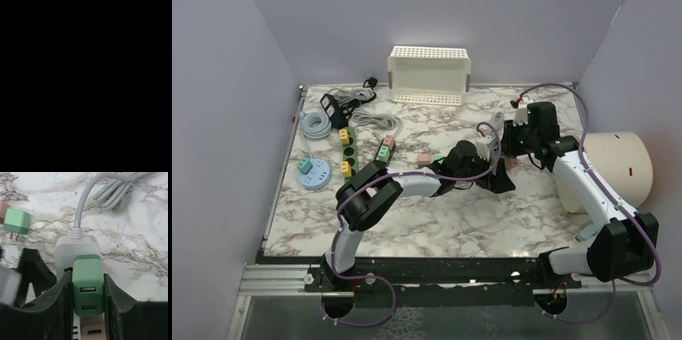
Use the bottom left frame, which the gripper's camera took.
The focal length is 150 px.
Q1. Which is closest to the camera between the socket at (66,246) and the green plug at (87,284)?
A. the socket
B. the green plug
A1. B

Q2. Which is closest to the camera between pixel (60,311) and pixel (70,325)?
A. pixel (70,325)
B. pixel (60,311)
A2. B

Q3. Which is closest to the camera between pixel (135,197) and pixel (57,297)?
A. pixel (57,297)
B. pixel (135,197)
A3. A

Q4. Which is closest to the camera between pixel (80,233) and pixel (127,239)?
A. pixel (80,233)
B. pixel (127,239)
A4. A

Q5. How much distance lies between pixel (80,233) and the socket at (66,246), point to point, in centimetres?
A5. 2.1 centimetres

Q6. What is the true 3D distance from the green plug at (87,284) to pixel (63,316)?
A. 13.4 centimetres
B. 7.5 centimetres
C. 24.2 centimetres
D. 4.1 centimetres
A6. D

Q7. How far is pixel (63,316) from me, looking through this camera?
A. 8.1 centimetres
B. 3.7 centimetres
C. 1.7 centimetres
A7. A

Q8. Q: distance between pixel (60,311) and pixel (135,197)?
A. 13.5 centimetres
B. 6.4 centimetres
C. 28.1 centimetres
A8. C

